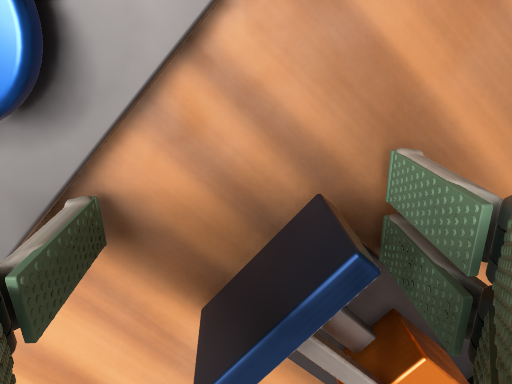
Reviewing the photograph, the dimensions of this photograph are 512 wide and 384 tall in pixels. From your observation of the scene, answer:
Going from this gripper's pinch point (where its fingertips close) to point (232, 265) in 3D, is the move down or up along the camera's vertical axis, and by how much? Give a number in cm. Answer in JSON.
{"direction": "down", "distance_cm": 2.6}

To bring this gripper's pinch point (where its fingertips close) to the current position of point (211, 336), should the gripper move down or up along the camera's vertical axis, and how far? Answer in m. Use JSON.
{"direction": "down", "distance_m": 0.051}

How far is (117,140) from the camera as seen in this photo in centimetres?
17.9

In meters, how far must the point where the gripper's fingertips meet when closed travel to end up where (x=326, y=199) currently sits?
0.040

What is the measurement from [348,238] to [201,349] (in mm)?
86

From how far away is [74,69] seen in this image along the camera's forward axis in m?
0.155

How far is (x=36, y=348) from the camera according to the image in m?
0.216

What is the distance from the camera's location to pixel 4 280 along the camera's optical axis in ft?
0.400

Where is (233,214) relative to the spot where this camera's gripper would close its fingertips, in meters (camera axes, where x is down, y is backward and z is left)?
(-0.003, -0.021, 0.007)

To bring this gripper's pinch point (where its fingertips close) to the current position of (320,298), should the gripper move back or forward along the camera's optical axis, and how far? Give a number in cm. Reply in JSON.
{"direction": "back", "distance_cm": 4.4}

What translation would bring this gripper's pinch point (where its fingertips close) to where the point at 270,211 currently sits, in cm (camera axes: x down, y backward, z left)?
(-0.4, -2.2, -1.2)

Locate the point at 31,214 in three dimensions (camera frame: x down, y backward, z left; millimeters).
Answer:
(11, -176, 106)

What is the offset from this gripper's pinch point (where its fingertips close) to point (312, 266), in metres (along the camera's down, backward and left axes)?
(0.014, 0.034, -0.026)

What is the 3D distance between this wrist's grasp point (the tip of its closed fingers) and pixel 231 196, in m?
0.022

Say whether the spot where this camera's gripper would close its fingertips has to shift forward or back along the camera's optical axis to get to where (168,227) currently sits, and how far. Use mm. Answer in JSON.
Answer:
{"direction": "forward", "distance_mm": 21}

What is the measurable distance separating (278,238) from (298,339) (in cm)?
5.5

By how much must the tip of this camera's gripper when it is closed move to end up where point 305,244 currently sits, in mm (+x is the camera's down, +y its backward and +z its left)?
(8, 18, -26)

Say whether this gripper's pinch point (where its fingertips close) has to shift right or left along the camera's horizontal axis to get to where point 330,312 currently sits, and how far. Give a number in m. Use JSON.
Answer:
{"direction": "right", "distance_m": 0.031}

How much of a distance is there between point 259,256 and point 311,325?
56 mm

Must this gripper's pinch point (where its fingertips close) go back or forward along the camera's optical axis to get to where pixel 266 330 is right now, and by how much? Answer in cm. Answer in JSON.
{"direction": "back", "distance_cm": 3.8}
